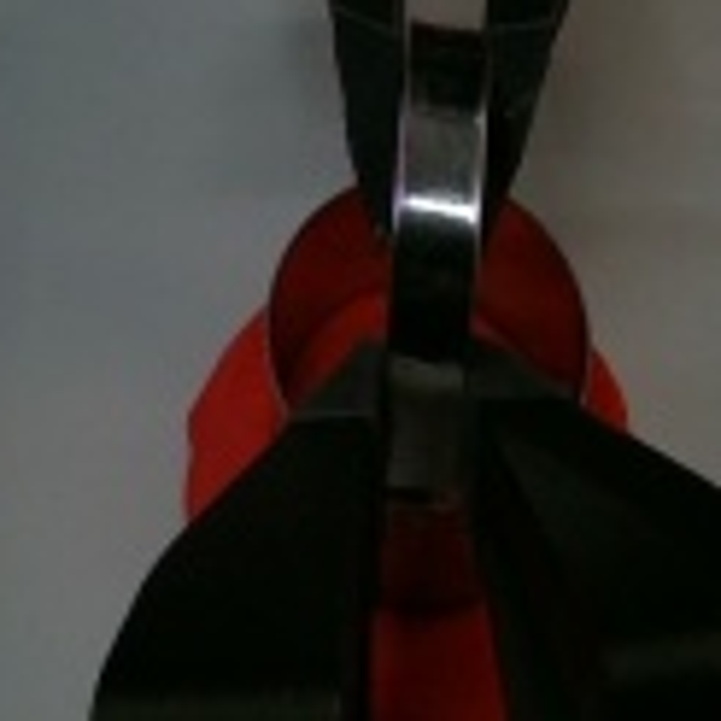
Operator: How far is pixel [114, 178] from me, looking through this camera? Answer in mm. Digits only.
Robot: 184
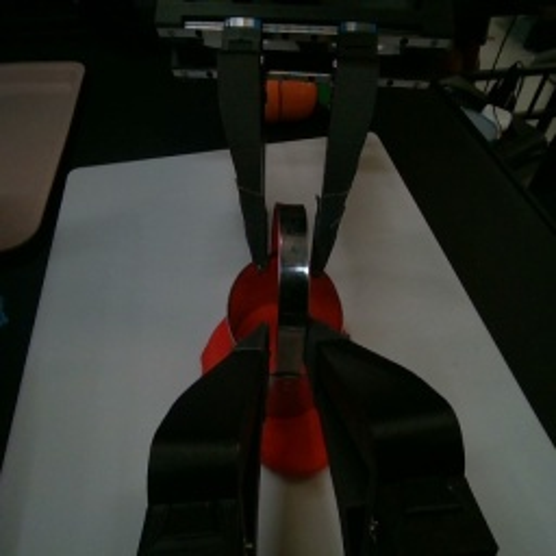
Operator: How far is pixel [98, 511] from me, looking through this camera? Answer in mm. Digits only.
Robot: 148
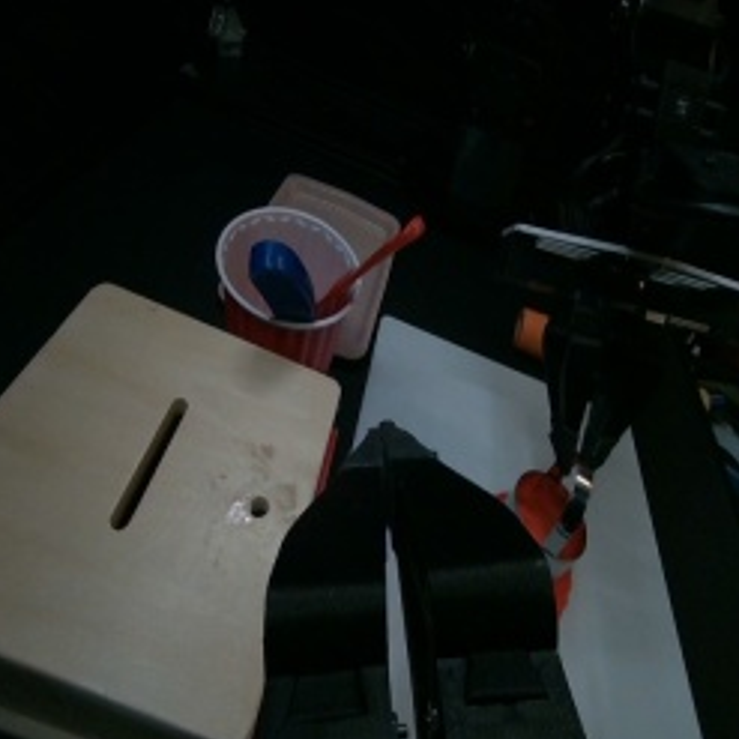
Operator: How far is pixel [166, 285] from me, looking through this camera? Answer in mm. Digits only.
Robot: 439
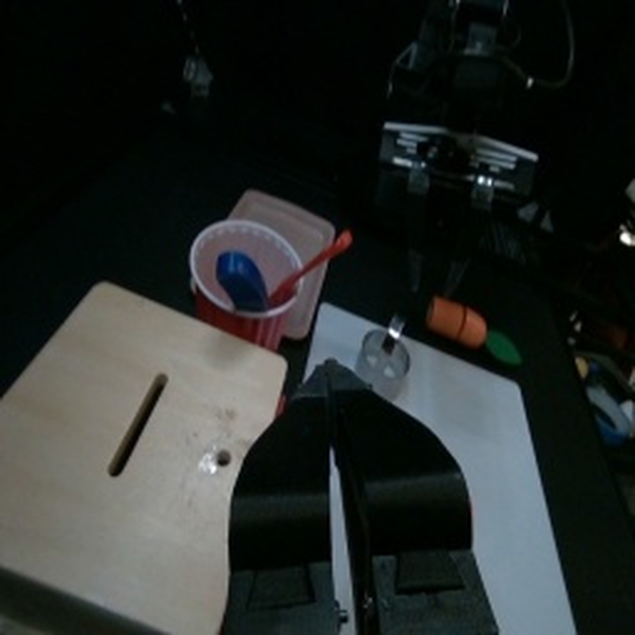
Operator: How far is pixel [616, 554] from me, looking through this camera? Answer in mm. Digits only.
Robot: 383
